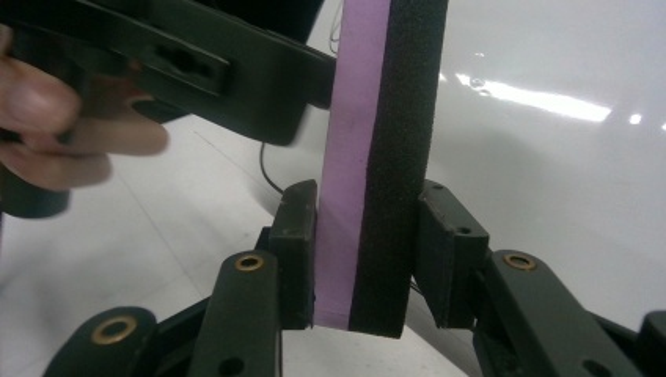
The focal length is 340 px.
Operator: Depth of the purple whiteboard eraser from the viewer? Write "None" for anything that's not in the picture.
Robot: 0.090 m
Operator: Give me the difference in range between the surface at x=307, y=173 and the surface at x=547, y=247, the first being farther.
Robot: 0.099 m
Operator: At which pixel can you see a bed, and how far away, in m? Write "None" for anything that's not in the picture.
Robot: None
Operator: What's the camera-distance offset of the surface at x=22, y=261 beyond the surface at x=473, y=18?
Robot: 0.070 m
